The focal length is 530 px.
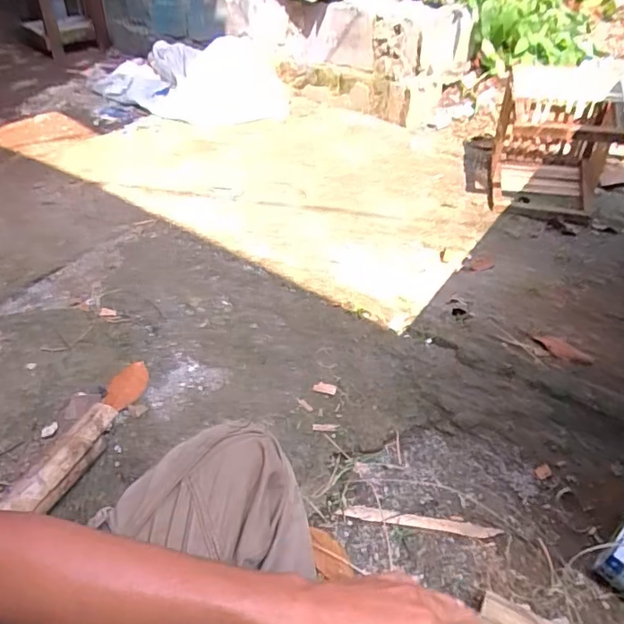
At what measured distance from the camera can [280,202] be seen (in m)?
1.61

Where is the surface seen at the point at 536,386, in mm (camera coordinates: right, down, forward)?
(442, 148, 1075)

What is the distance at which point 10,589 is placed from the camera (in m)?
0.33

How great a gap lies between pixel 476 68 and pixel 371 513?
2000mm

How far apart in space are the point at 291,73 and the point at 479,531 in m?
1.94

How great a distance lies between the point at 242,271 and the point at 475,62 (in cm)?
155.0

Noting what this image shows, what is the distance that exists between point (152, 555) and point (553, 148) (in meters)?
1.83

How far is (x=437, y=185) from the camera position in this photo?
1.72 m

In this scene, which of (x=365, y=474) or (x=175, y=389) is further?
(x=175, y=389)

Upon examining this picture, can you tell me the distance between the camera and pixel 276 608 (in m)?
0.35

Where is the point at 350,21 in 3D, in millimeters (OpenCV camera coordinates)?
(147, -1142, 2140)

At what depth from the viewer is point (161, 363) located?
1.09m

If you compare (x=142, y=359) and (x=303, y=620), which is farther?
(x=142, y=359)

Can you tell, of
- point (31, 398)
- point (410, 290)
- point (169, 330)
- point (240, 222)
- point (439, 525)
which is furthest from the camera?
point (240, 222)

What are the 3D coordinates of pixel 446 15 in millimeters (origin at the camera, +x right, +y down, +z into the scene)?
(494, -1099, 2040)

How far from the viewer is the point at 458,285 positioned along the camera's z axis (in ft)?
4.37

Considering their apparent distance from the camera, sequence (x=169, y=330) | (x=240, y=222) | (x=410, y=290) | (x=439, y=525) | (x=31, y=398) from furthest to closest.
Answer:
1. (x=240, y=222)
2. (x=410, y=290)
3. (x=169, y=330)
4. (x=31, y=398)
5. (x=439, y=525)

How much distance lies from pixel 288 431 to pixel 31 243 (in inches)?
36.72

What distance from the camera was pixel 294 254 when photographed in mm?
1402

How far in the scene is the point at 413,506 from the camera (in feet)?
2.90

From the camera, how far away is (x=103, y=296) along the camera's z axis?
1.28m

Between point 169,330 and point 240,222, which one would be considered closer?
point 169,330

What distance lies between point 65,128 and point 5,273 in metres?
0.92
